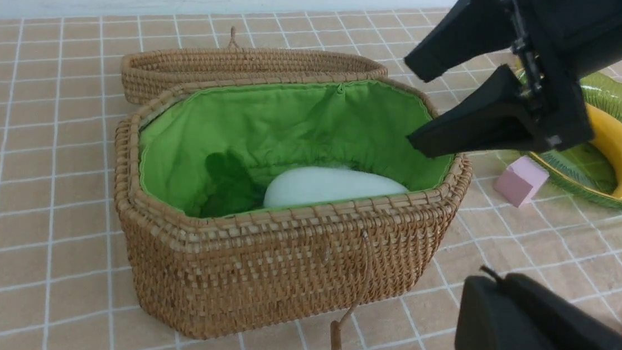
- depth reading for pixel (31, 239): 449 mm
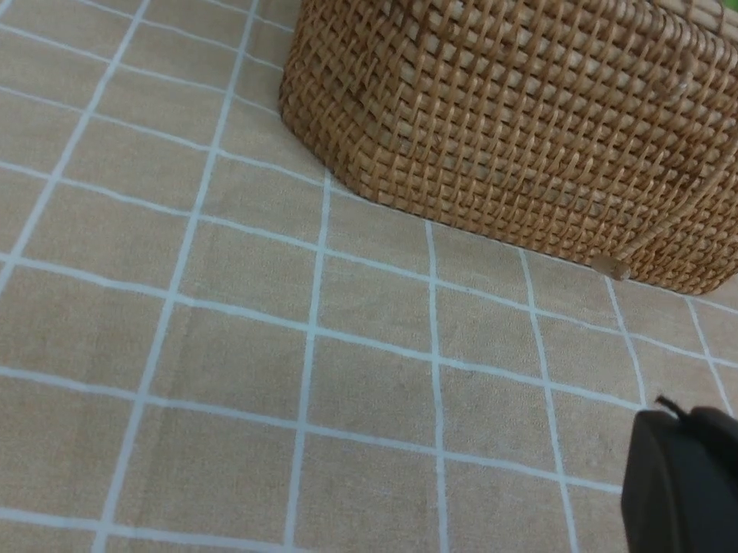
- depth reading for pixel (275, 56): 368 mm
